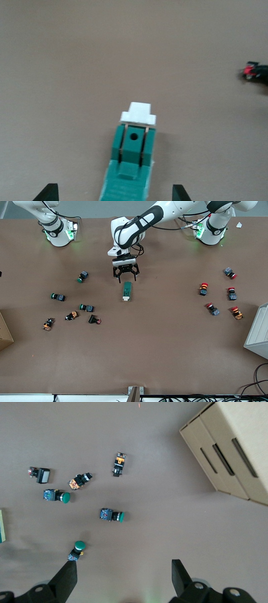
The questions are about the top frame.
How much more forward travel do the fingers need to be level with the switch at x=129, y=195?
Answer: Approx. 1.9cm
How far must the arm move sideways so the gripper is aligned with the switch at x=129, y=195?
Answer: 1.2cm to the right
